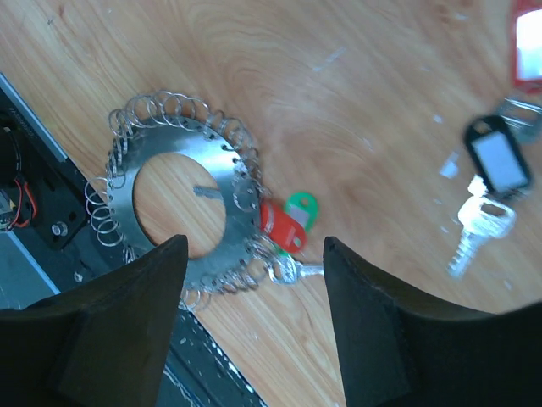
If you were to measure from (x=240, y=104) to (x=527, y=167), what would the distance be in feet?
0.553

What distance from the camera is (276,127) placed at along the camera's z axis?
21.6 cm

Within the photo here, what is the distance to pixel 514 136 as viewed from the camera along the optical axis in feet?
0.560

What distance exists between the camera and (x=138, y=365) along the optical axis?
94mm

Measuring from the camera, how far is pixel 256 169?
0.745ft

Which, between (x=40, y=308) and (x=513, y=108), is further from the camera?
(x=513, y=108)

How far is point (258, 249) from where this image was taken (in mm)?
242

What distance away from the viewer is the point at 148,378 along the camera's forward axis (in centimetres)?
10.2

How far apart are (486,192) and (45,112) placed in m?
0.336

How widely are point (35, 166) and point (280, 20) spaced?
0.247m

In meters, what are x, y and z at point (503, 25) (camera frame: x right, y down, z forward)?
(0.117, -0.088, 0.163)

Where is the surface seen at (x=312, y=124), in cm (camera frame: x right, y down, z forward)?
(2.7, -4.8, 20.7)

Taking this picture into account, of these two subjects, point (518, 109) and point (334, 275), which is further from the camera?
point (518, 109)

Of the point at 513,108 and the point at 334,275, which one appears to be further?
the point at 513,108

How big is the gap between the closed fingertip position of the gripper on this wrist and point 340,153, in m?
0.091

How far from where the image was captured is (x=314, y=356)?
25.2 centimetres

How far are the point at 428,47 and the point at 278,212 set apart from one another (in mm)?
129

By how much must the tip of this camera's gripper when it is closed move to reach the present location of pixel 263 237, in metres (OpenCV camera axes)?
(0.003, 0.007, 0.088)

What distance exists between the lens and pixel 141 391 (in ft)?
0.316

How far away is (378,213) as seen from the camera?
0.208 metres

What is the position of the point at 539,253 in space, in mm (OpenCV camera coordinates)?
(153, 30, 184)

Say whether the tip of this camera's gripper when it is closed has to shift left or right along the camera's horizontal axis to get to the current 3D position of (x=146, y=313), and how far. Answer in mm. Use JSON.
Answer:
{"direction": "left", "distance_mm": 31}

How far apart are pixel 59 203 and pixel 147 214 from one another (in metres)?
0.089

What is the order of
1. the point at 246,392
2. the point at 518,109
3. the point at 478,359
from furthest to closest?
the point at 246,392, the point at 518,109, the point at 478,359

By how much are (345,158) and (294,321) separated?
130mm

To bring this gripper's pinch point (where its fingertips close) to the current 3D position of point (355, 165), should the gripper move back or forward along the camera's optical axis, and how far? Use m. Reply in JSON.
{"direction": "forward", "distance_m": 0.056}

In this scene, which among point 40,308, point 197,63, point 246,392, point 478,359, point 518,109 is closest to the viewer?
point 478,359
